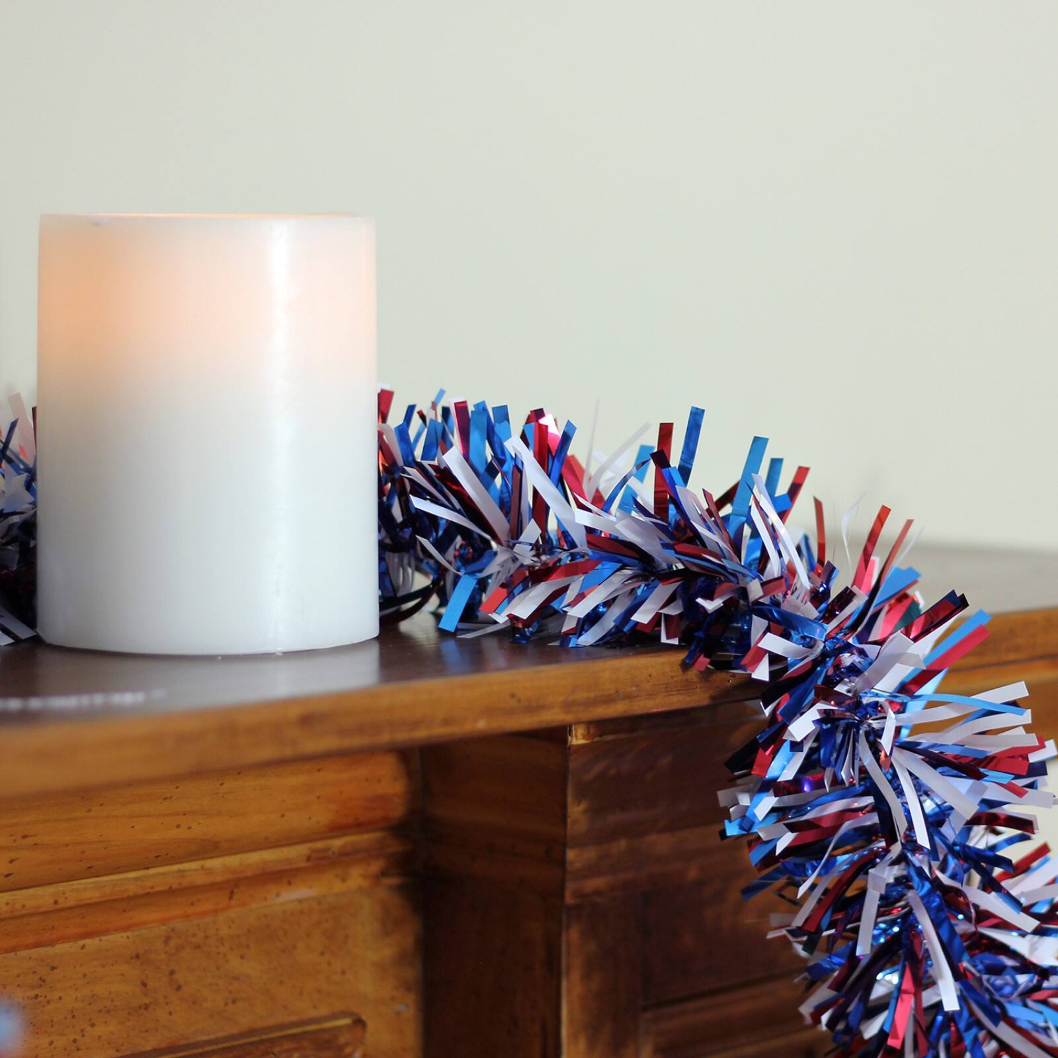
### Please estimate the real-world length of the candle top rim, taking its longest visible dimension. Round it. Tell me briefly.
around 7 centimeters

### Can the hand, opened 14 centimeters, get around the white pillar candle? Write 1 for yes and 0 for no.
1

### What's the depth to the white pillar candle? Round it. Tell me briefly.
Roughly 49 centimeters.

### depth from camera for the candle top rim
Round it. Tell me briefly.
Close to 49 centimeters.

